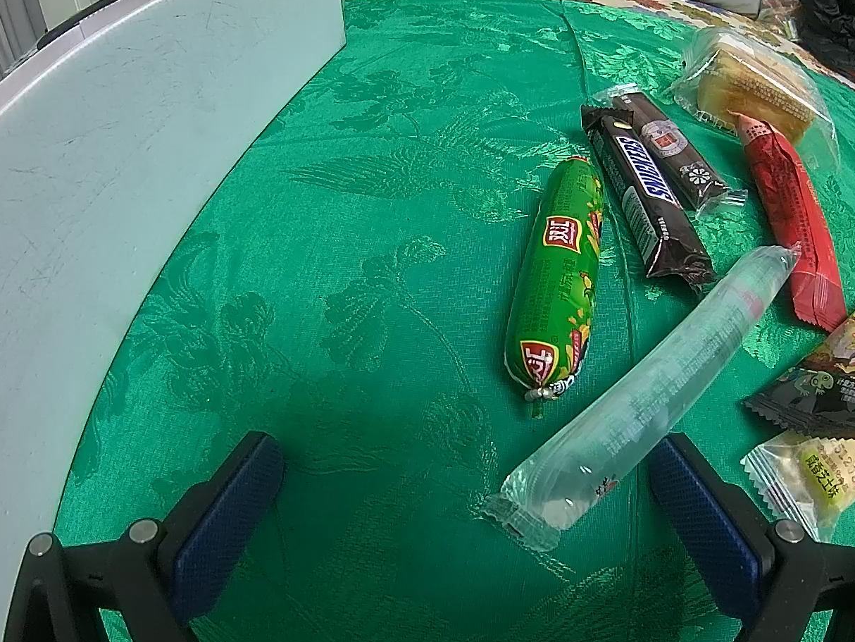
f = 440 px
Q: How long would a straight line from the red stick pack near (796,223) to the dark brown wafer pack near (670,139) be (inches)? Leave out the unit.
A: 2.9
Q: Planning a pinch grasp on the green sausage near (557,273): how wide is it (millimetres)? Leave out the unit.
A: 24
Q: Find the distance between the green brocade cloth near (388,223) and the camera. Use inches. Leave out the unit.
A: 6.5
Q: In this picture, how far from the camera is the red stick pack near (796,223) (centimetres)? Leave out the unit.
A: 14.5
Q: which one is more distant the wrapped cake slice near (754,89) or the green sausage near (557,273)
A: wrapped cake slice
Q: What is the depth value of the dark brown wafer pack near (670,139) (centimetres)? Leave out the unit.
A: 18.2
